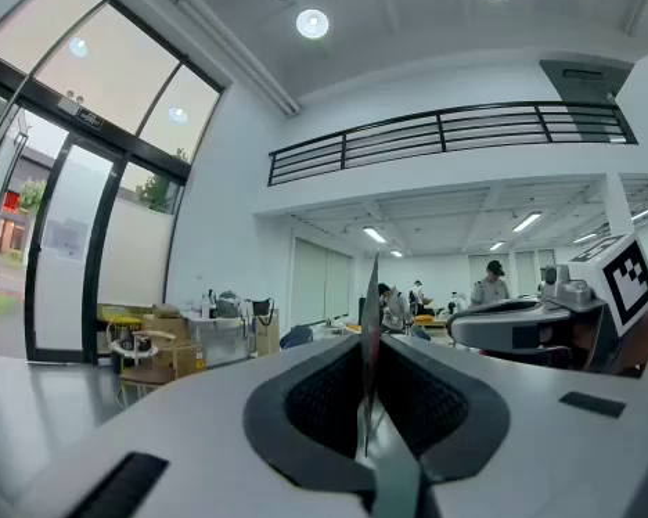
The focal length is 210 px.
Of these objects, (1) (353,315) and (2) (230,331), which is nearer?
(2) (230,331)

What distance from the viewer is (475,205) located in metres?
3.223

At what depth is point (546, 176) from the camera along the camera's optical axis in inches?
62.98

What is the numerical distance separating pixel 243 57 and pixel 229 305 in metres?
4.387

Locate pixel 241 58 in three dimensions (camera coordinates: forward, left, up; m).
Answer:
(2.957, 1.806, 3.708)

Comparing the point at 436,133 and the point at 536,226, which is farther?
the point at 536,226

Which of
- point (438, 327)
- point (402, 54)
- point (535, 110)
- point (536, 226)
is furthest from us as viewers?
point (438, 327)

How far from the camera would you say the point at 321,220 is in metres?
5.124

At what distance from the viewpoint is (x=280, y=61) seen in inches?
139.40

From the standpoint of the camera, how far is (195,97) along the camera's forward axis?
2.975 m

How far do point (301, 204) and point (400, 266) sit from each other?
5.005 meters

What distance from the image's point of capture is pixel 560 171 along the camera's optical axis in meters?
1.466

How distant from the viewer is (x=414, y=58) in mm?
2695

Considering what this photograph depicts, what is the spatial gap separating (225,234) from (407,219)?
3688 mm

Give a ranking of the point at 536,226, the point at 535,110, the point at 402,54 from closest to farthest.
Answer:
the point at 535,110 → the point at 402,54 → the point at 536,226

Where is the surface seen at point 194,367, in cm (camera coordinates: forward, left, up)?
(219.3, 150.2, -124.2)

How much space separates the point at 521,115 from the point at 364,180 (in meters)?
2.744

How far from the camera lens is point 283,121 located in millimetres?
4541

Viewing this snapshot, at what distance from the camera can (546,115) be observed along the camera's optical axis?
1.577 m

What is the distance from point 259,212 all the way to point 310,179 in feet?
4.033

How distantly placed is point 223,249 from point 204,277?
0.566 meters

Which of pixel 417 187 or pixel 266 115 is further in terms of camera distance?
pixel 266 115

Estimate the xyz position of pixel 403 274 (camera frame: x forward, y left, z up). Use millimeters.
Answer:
(7078, -2802, -613)
